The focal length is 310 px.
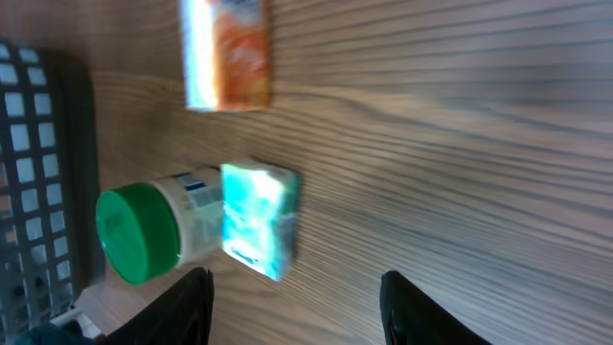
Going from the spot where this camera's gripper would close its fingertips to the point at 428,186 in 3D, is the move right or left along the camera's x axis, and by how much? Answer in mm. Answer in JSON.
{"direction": "right", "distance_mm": 68}

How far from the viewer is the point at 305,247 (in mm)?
226

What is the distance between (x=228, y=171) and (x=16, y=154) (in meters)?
0.267

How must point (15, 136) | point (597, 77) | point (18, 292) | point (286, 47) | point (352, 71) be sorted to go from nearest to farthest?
point (597, 77) → point (352, 71) → point (286, 47) → point (15, 136) → point (18, 292)

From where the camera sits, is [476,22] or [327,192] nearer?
[476,22]

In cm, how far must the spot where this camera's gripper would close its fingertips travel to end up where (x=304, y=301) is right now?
15.6

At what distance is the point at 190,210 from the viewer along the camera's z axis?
21.2 centimetres

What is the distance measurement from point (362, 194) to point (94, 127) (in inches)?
14.13

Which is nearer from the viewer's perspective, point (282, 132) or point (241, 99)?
point (241, 99)

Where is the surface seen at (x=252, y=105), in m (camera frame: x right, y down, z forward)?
(-0.033, -0.042, 0.201)

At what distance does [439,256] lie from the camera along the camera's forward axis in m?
0.172

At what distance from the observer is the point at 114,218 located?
203mm

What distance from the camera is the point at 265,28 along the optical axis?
20.2cm

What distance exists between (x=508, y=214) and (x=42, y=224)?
0.464m

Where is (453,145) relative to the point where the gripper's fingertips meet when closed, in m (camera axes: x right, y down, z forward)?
(0.076, -0.048, 0.062)

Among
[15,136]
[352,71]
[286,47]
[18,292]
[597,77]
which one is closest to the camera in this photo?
[597,77]

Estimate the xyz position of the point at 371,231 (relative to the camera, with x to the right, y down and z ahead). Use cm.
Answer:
(4.2, 3.7, 19.3)

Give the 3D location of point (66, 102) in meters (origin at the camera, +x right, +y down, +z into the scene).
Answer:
(-0.267, -0.078, 0.347)

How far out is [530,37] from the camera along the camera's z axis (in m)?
0.132

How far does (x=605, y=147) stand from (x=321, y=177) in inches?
5.45

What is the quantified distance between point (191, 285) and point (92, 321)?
2.043ft

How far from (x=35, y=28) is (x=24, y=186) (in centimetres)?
24.6

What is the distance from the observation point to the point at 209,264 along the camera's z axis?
0.300 meters

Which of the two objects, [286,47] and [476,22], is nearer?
[476,22]

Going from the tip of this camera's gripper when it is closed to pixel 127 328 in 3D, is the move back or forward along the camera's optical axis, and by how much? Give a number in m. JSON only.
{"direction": "back", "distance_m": 0.036}

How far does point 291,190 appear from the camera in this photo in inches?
8.17

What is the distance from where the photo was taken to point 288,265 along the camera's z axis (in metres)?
0.230
